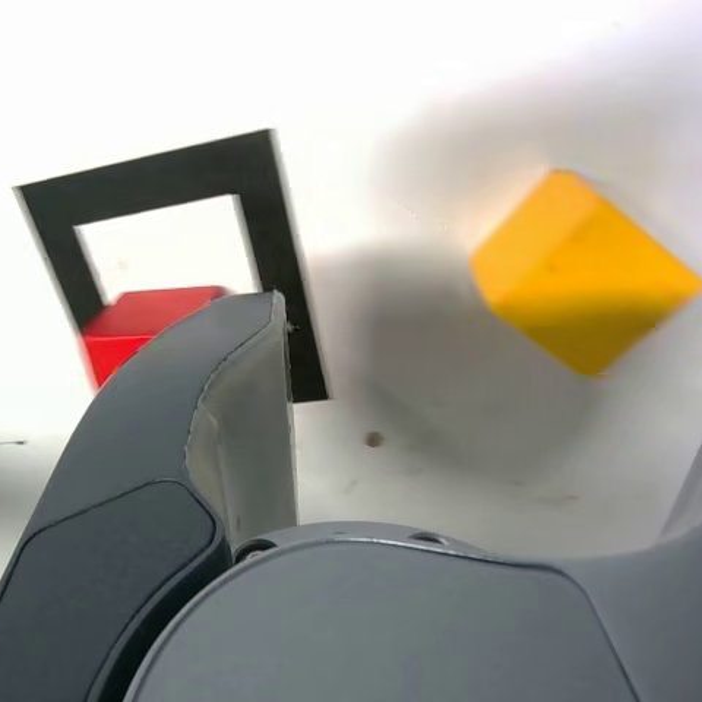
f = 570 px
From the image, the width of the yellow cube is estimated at 52 mm.
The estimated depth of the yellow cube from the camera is 154 mm.
